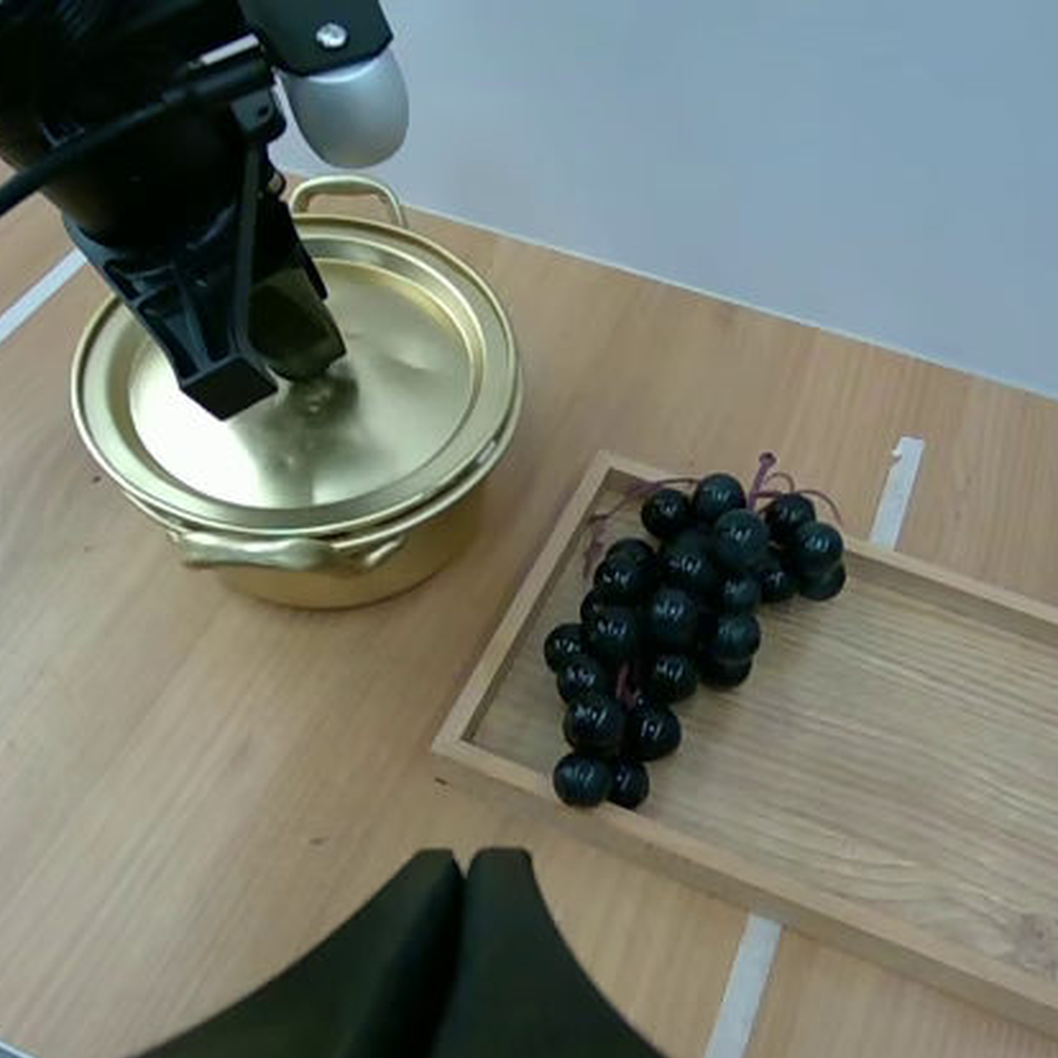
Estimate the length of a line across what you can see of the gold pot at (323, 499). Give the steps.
Real size ≈ 16.5 cm
Opposite edges: (146, 513), (496, 301)
Apparent size = √((496 − 146)² + (513 − 301)²) = 409 px
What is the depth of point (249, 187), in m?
0.270
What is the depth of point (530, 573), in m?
0.402
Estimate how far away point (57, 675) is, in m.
0.398
